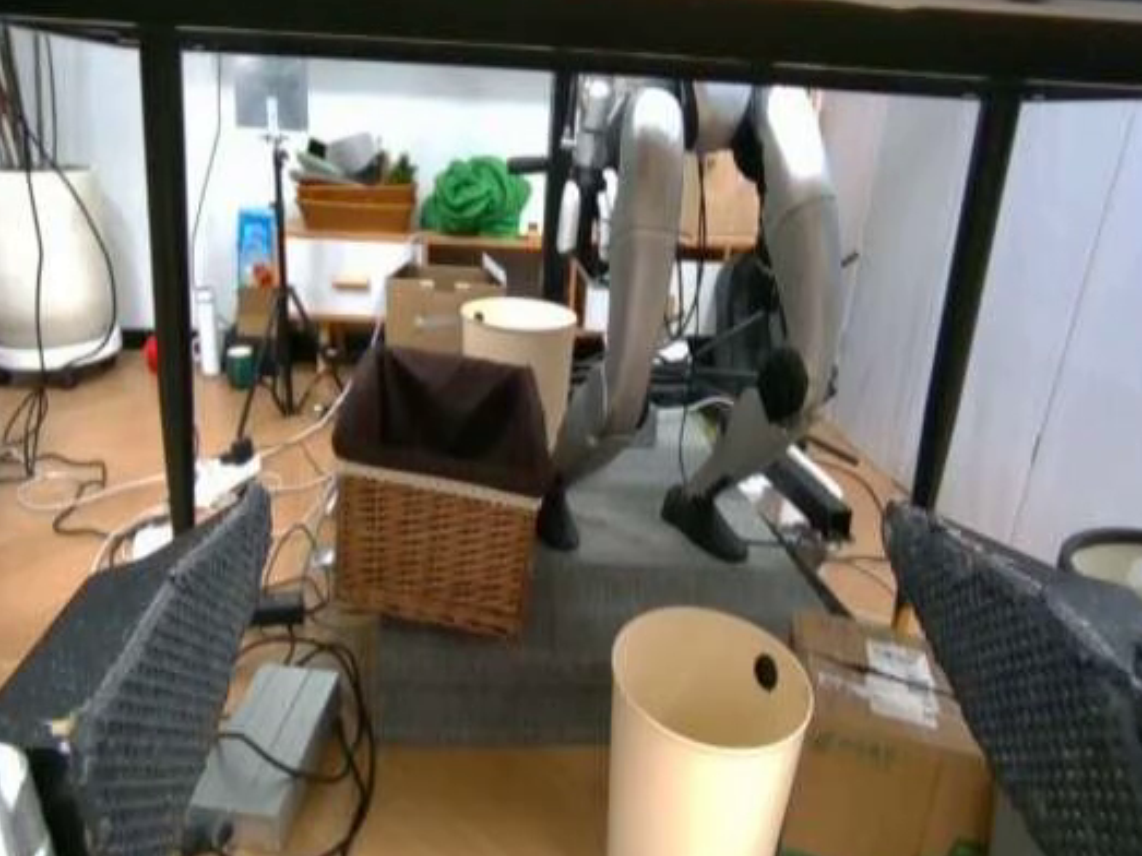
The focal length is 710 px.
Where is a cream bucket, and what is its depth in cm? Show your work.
Pixel: (708, 774)
Opposite edges: (610, 781), (791, 786)
Apparent size = √((791 − 610)² + (786 − 781)²) = 181 px
Real size ≈ 19.6 cm
Distance = focal length × real size / apparent size = 710 × 19.6 / 181 = 76.9 cm
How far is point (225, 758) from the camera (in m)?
0.98
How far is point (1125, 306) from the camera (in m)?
1.35
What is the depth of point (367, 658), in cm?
126.2
